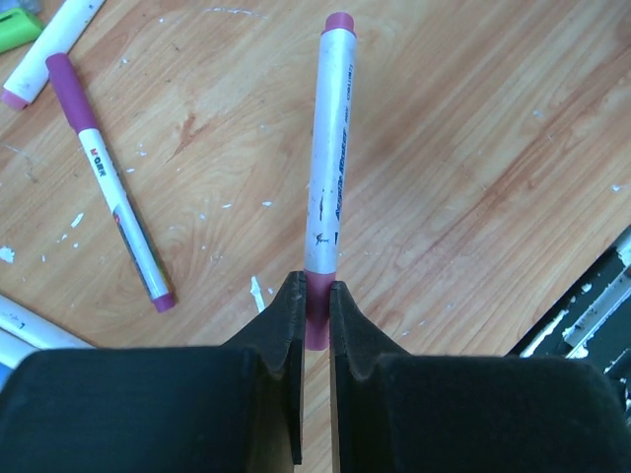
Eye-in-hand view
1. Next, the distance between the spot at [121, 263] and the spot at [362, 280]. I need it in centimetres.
Around 12.7 centimetres.
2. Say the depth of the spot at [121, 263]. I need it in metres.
The depth is 0.201 metres.
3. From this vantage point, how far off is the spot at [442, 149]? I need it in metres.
Roughly 0.206 metres.
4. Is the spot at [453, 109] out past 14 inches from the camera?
No
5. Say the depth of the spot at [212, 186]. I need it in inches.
Around 8.0 inches.
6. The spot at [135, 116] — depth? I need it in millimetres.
Around 203 millimetres.
